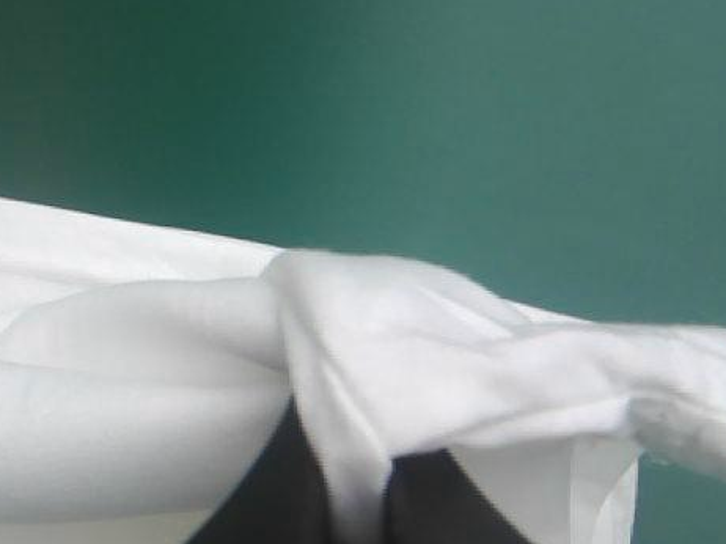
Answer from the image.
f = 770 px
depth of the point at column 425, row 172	247 millimetres.
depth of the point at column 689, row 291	227 millimetres.
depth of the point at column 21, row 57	266 millimetres.
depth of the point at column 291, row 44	265 millimetres.
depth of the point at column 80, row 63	264 millimetres.
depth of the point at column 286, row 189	247 millimetres.
